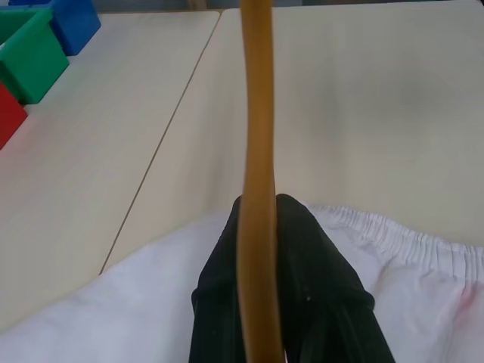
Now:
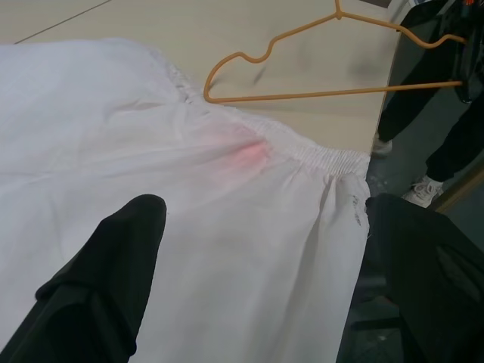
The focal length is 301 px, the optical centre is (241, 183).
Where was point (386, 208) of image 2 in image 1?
on the gripper
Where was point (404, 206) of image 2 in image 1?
on the gripper
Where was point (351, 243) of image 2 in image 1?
out of view
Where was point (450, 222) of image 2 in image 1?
on the gripper
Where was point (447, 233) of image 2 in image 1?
on the gripper
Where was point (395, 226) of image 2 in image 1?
on the gripper
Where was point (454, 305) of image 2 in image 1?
on the gripper
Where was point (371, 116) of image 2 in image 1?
out of view
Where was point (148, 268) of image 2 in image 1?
on the gripper
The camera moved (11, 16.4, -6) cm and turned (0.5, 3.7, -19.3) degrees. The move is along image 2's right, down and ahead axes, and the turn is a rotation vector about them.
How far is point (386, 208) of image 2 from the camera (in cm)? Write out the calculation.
Match in image 1: it moves with the camera, so can't triangulate
Depth by eye: about 9.1 cm
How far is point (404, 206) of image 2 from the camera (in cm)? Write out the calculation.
Match in image 1: it moves with the camera, so can't triangulate
Depth by eye: about 8.5 cm
